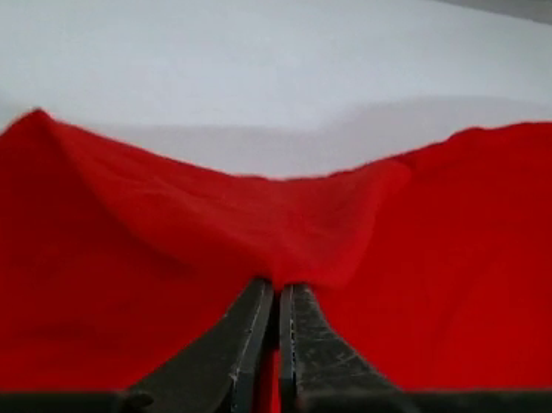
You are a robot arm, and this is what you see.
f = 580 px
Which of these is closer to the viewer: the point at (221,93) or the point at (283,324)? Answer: the point at (283,324)
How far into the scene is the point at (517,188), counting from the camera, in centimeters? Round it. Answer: The depth is 40 cm.
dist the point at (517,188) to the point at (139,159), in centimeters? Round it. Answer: Somewhere around 26 cm.
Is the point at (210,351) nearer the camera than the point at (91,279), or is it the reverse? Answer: That's the point at (210,351).
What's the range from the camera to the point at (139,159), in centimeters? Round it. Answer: It's 31 cm away.
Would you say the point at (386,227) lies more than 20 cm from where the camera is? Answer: yes
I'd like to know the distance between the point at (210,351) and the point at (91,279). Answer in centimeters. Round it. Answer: 21 cm or so.
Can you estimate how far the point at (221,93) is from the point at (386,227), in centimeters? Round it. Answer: Straight line: 13 cm.
